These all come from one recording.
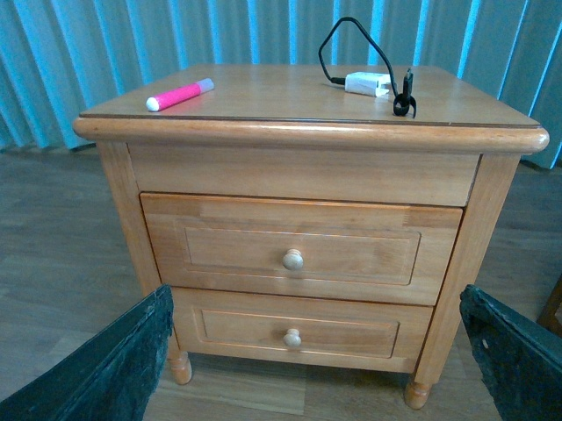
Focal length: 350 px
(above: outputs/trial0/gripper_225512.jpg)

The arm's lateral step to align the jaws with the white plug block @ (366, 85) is 9.6 cm to the right.
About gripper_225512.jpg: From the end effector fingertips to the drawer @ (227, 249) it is 34.8 cm.
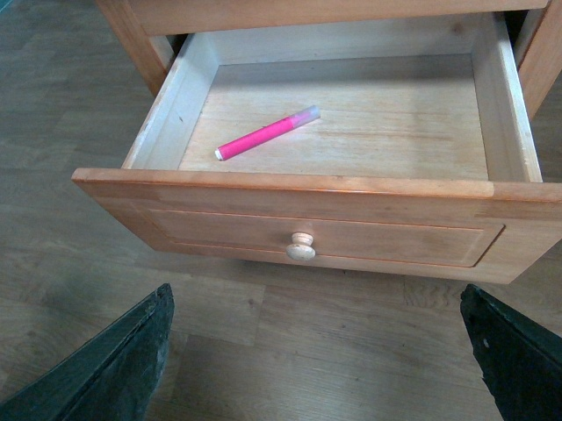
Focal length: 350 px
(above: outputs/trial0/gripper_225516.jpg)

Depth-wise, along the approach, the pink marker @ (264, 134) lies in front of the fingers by 32.4 cm.
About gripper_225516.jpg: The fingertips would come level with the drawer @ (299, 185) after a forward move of 14.0 cm.
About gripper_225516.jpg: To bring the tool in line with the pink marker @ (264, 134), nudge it left.
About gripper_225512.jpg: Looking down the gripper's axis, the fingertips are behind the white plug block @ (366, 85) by 37.9 cm.
